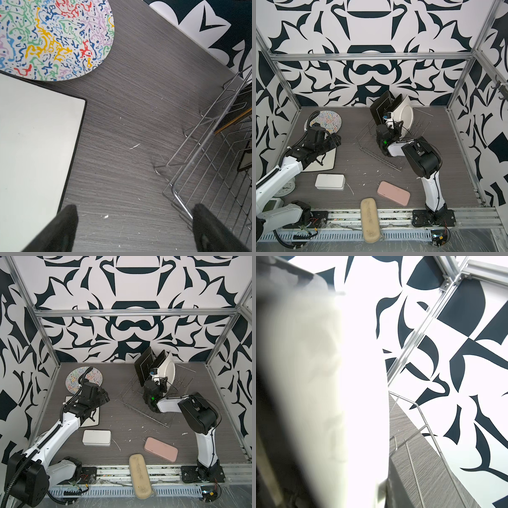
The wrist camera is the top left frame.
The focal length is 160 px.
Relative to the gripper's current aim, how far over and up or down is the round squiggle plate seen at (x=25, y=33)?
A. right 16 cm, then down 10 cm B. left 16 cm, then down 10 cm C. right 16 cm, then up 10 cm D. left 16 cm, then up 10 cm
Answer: D
